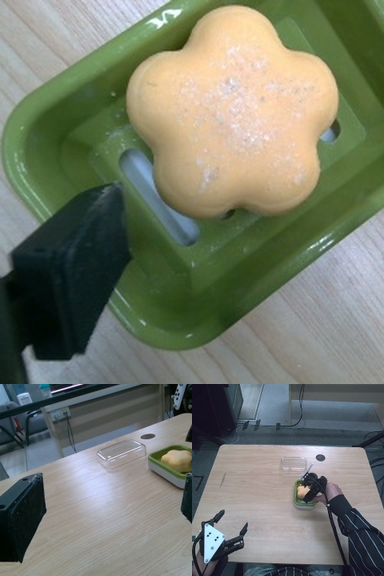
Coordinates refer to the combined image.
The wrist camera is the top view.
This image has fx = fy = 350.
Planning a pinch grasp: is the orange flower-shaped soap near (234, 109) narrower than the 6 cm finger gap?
yep

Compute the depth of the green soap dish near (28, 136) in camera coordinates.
96 mm

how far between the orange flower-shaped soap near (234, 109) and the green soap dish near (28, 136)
60 mm

